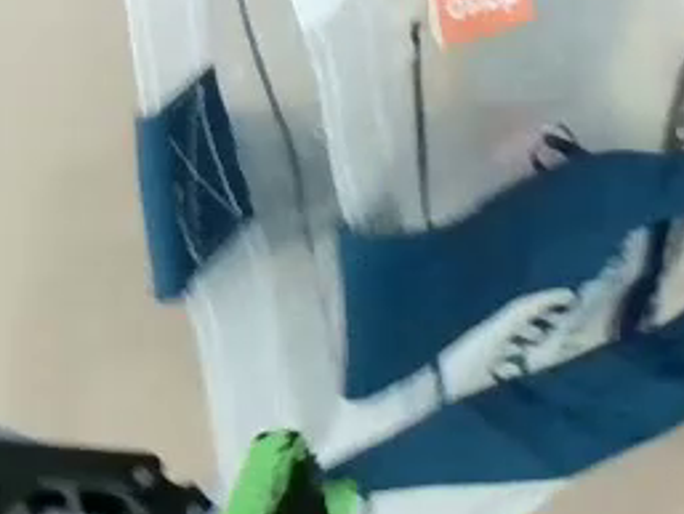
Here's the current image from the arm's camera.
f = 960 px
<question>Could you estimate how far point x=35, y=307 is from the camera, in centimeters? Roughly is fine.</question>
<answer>69</answer>
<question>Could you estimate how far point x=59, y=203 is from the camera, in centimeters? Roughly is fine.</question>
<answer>64</answer>
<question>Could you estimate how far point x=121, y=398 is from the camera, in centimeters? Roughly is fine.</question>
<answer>68</answer>
